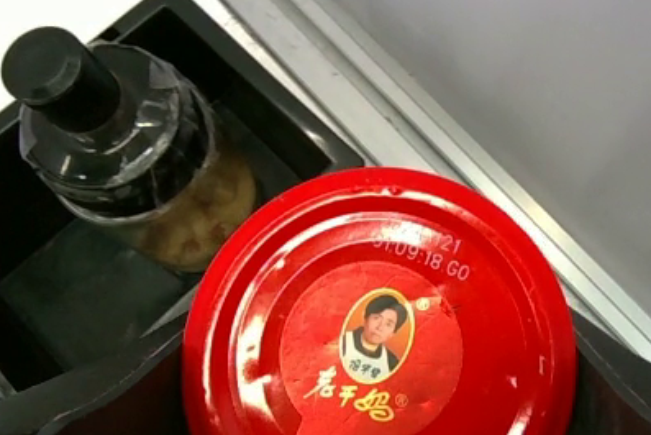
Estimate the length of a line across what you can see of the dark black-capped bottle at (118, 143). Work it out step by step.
True size ≈ 6.0 cm
Edges: (64, 205), (180, 75)
Size in pixels = √((180 − 64)² + (205 − 75)²) = 174 px
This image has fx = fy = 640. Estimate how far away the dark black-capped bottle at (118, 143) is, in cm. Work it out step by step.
Depth = focal length × true size / size in pixels = 640 × 6.0 / 174 = 22.1 cm
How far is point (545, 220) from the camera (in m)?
0.347
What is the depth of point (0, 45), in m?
0.350
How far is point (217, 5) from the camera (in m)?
0.358
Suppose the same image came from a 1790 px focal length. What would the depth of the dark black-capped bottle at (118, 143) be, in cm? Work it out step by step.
Depth = focal length × true size / size in pixels = 1790 × 6.0 / 174 = 61.7 cm
